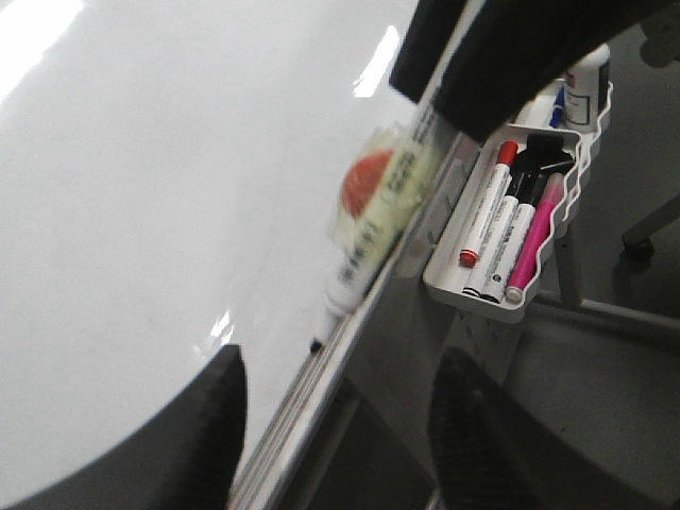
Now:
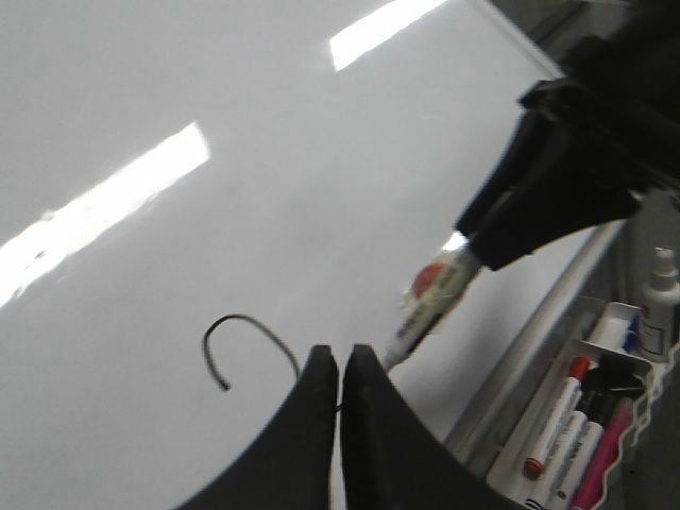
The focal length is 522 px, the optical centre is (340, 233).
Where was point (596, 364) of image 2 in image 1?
[524, 146]
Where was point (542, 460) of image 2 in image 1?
[476, 249]
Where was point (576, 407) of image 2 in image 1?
[506, 192]
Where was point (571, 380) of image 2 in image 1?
[500, 167]
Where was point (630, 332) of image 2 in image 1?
[556, 106]
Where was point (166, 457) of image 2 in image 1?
[34, 335]
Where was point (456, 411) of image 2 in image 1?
hidden
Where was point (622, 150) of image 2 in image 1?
moved
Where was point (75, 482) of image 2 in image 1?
out of view
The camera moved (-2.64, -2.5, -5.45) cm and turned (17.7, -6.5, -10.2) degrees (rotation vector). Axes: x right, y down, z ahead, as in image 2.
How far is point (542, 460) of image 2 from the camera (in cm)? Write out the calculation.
Match in image 1: (476, 249)
Lens distortion: small
With the camera's turn undone = (476, 249) rotated by (-17.7, 6.5, 10.2) degrees = (533, 454)
Shift in x = 533 - 542 = -9 px, too small to triangulate
Depth by eye ≈ 46.3 cm
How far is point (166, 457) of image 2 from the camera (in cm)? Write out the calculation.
Match in image 1: (34, 335)
Lens distortion: small
With the camera's turn undone = (34, 335) rotated by (-17.7, 6.5, 10.2) degrees = (56, 450)
Shift in x = 56 - 166 = -110 px
Pixels from centre = 56 - 340 = -284 px
Depth = (focal length * move right - pixels from centre * move ahead) / shift = (522 * (-2.64) - (-284) * (-5.45)) / (-110) = (-1378.08 - 1547.8) / (-110) = -2925.88 / (-110) = 26.6 cm
